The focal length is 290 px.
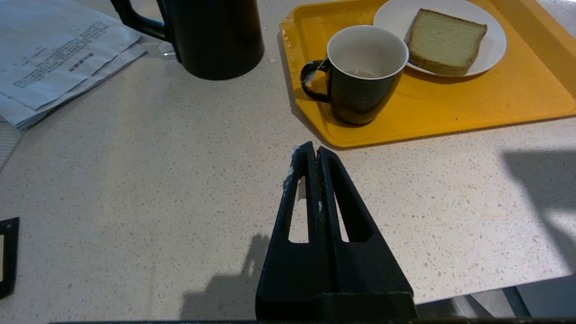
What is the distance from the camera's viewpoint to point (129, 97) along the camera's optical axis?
16.60 inches

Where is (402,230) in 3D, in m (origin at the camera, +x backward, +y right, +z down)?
(-0.323, 0.125, 0.071)

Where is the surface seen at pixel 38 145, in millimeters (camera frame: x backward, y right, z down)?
(-382, -331, -28)

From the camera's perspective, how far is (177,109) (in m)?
0.411

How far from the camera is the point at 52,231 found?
0.324 meters

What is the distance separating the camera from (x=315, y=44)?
1.567 ft

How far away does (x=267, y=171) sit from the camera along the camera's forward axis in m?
0.361

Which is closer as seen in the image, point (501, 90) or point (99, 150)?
point (99, 150)

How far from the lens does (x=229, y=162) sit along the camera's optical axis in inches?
14.44

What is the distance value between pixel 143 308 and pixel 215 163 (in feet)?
0.567

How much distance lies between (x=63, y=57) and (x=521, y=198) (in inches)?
26.43

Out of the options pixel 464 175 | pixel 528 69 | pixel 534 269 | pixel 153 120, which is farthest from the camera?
pixel 528 69

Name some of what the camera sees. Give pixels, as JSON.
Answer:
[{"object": "mug", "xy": [360, 76]}]

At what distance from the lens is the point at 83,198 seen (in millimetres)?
344

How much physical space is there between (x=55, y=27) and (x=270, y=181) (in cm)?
47.6

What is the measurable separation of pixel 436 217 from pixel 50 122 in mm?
517

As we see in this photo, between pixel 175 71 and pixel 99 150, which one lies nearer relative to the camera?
pixel 99 150

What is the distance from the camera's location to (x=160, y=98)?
421mm
